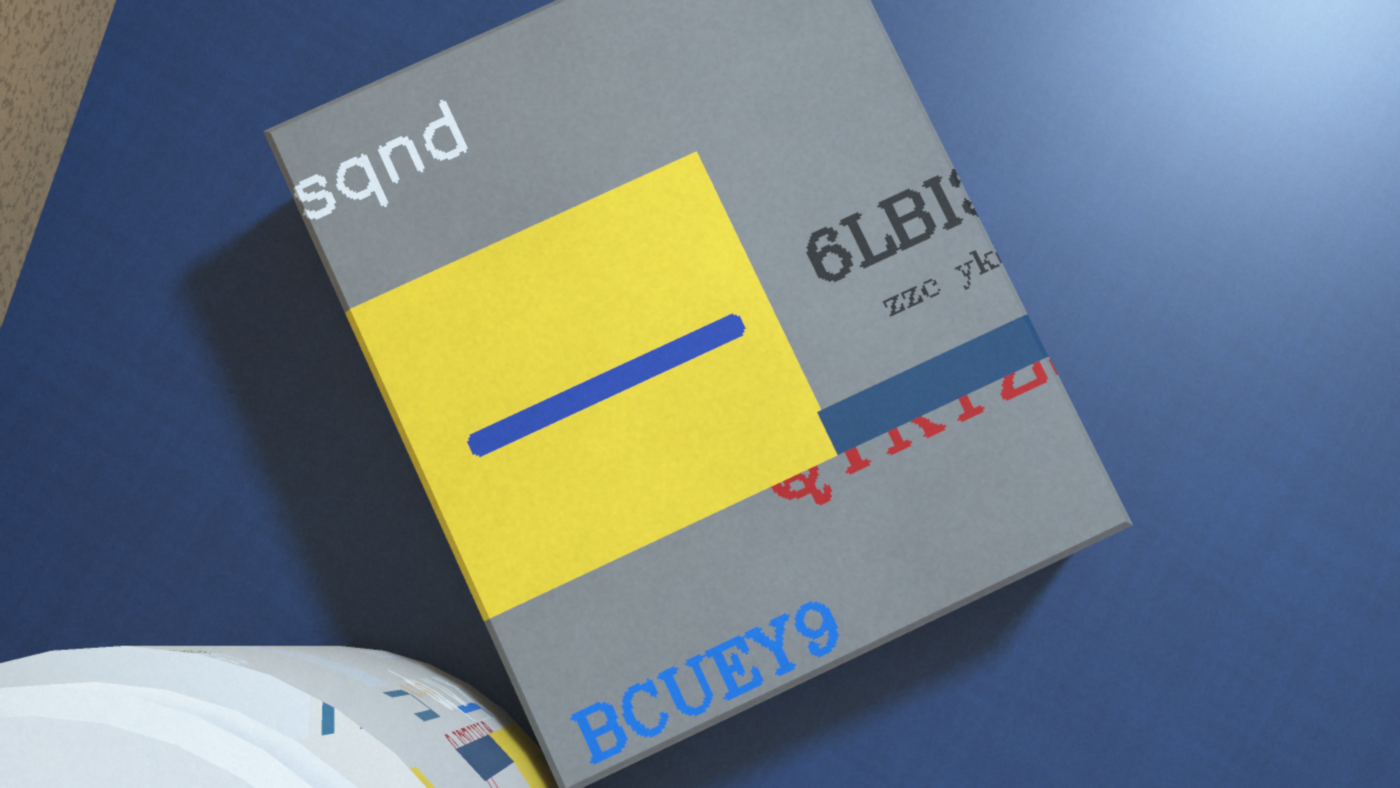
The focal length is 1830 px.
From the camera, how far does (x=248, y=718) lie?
137 millimetres

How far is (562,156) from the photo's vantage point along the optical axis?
221 mm

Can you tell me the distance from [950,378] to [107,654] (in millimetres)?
108

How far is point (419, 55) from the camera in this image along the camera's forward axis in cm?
25.1

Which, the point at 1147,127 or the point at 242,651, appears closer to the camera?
the point at 242,651

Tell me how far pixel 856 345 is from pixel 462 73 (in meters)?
0.058

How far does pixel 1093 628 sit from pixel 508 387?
8.4cm

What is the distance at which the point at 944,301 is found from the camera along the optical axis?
219 millimetres

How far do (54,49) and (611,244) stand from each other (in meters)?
0.080

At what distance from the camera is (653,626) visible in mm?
214

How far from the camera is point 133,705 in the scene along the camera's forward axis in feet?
0.414

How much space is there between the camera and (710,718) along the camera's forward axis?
0.212 meters

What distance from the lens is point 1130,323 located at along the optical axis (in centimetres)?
24.7

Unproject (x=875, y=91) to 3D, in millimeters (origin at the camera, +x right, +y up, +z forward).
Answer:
(21, 37, 223)

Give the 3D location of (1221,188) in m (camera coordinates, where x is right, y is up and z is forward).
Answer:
(0.071, 0.028, 0.250)

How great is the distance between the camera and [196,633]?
0.240 m

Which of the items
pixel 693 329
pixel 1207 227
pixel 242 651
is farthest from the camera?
pixel 1207 227

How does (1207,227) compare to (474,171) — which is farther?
(1207,227)

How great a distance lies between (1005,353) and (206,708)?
0.377 feet

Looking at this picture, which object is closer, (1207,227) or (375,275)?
(375,275)

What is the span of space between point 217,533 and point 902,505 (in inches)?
3.61

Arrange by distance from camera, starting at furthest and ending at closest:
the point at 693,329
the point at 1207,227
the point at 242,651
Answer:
the point at 1207,227, the point at 693,329, the point at 242,651

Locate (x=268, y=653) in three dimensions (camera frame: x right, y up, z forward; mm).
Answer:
(-40, -24, 168)
